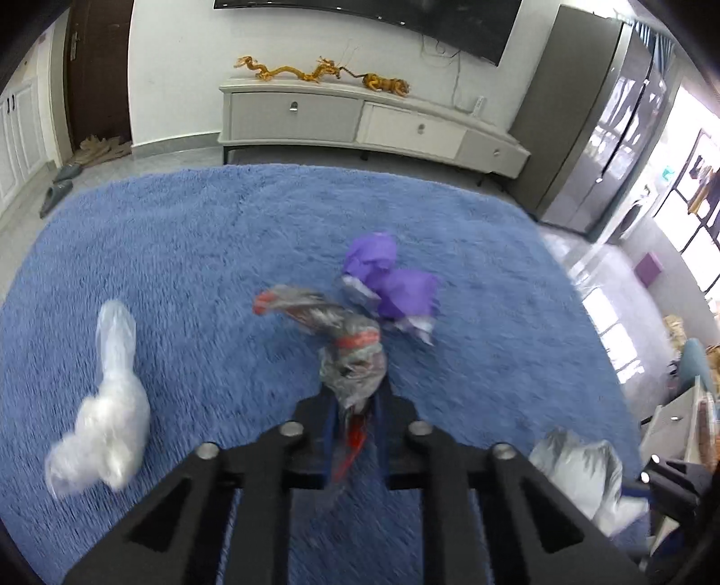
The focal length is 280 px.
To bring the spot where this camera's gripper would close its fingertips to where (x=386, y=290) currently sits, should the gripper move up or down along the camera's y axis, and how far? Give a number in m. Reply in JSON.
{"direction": "up", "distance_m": 0.041}

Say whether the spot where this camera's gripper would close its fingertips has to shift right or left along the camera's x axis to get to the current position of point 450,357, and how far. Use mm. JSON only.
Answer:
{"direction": "right", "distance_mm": 55}

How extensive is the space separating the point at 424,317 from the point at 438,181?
1.547 metres

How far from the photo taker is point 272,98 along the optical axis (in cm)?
88.7

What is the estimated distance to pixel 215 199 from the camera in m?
0.193

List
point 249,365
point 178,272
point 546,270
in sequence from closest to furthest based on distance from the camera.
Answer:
point 249,365, point 178,272, point 546,270

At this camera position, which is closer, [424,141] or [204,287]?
[204,287]

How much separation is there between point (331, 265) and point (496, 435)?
0.144 meters

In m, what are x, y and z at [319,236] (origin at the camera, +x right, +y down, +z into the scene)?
(-0.026, -0.046, 0.188)

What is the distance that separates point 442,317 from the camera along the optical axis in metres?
0.169

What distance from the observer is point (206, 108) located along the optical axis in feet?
3.347

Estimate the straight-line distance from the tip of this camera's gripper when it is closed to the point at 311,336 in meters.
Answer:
0.031

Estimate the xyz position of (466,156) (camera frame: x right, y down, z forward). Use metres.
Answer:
(0.654, -0.869, 1.379)

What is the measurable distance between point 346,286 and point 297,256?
4.6 cm

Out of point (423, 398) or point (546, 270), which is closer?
point (423, 398)

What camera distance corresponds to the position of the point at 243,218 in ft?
0.609

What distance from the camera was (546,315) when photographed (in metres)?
0.197

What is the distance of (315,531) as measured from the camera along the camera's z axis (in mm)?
86

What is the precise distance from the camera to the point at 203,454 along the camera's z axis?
6.1 centimetres

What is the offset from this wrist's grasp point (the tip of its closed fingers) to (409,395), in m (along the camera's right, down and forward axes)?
(0.027, 0.012, 0.004)

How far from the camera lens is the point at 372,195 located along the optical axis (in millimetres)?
235

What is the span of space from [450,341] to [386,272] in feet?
0.196

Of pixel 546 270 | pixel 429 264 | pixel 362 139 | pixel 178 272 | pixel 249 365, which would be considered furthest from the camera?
pixel 362 139

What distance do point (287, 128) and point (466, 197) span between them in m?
1.095

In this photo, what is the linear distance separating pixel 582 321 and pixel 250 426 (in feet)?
0.976

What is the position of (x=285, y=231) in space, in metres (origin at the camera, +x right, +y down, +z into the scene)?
(-0.050, -0.050, 0.185)
